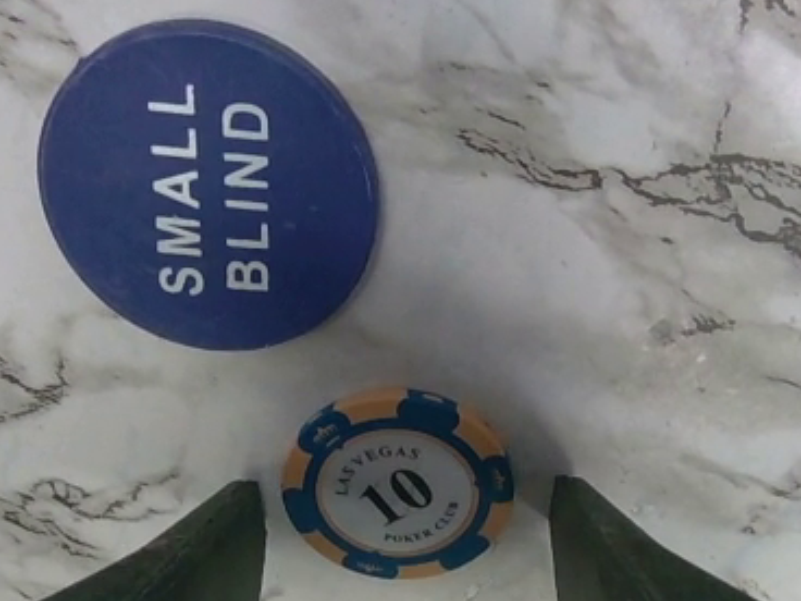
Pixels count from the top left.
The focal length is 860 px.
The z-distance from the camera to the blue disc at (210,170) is 11.9 centimeters.
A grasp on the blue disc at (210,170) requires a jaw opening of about 4.8 centimeters.
